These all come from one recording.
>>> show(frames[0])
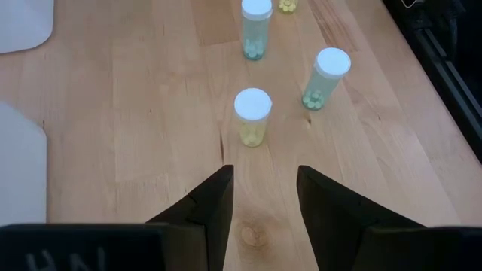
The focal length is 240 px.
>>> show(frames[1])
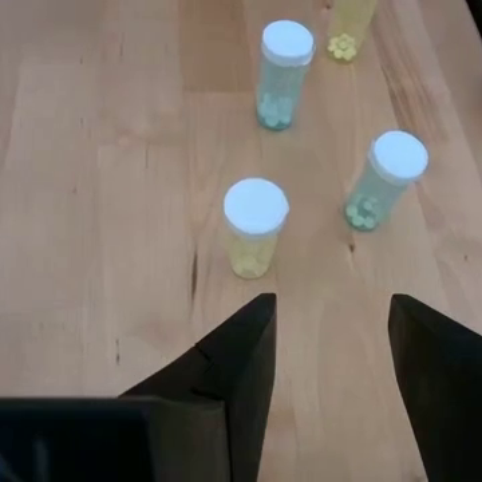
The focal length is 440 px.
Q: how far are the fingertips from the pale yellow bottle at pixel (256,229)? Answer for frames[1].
~8.0 centimeters
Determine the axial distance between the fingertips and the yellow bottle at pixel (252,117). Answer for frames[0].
~7.4 centimeters
